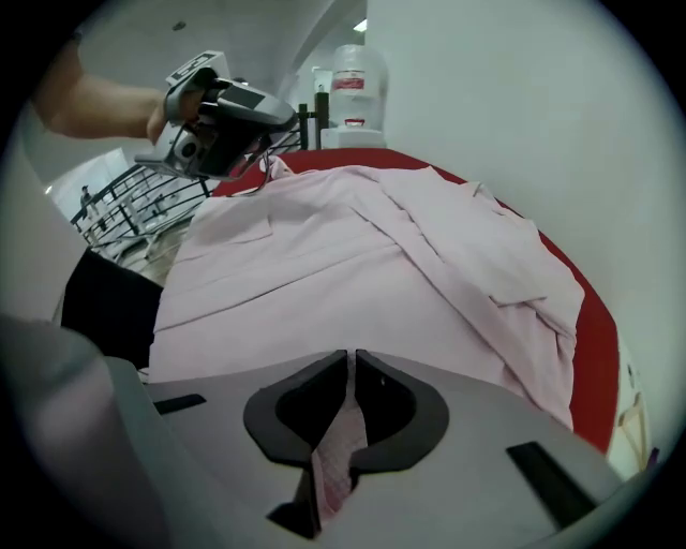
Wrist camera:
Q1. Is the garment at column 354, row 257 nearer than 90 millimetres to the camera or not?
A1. no

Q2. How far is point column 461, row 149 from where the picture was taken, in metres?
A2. 0.438

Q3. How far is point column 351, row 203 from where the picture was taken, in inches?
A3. 9.5

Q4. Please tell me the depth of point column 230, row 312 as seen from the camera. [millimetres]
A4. 120

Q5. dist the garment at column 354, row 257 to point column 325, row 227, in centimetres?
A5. 6.4

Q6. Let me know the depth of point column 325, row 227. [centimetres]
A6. 19.8

